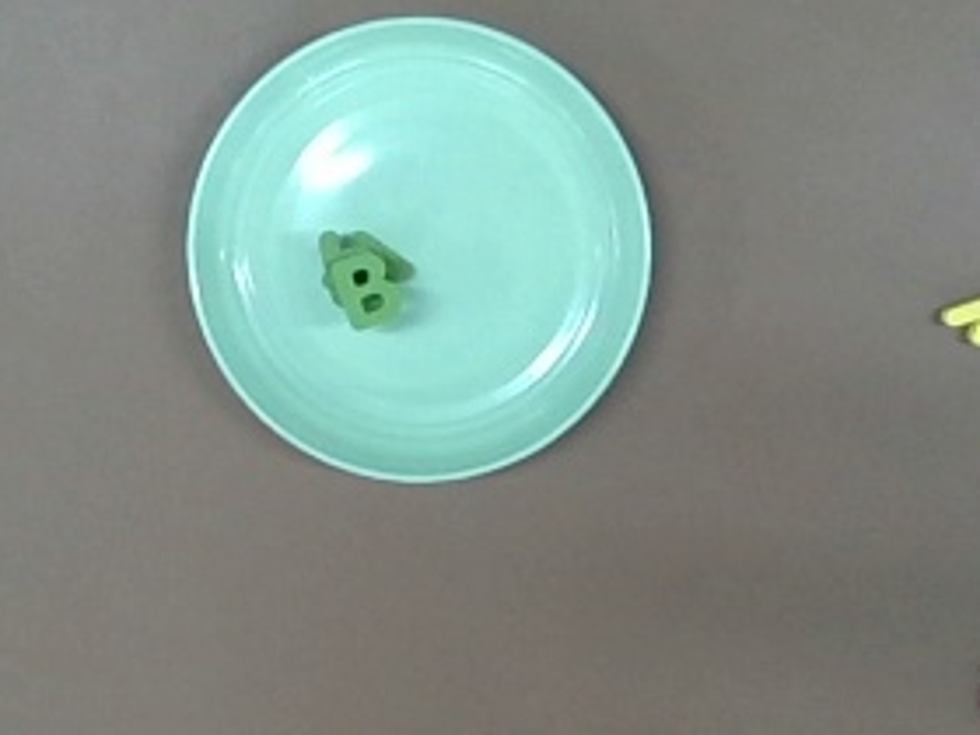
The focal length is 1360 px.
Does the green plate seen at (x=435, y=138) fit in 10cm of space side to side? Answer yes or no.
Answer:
No
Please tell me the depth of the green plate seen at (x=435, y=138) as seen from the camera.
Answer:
Around 60.0cm.
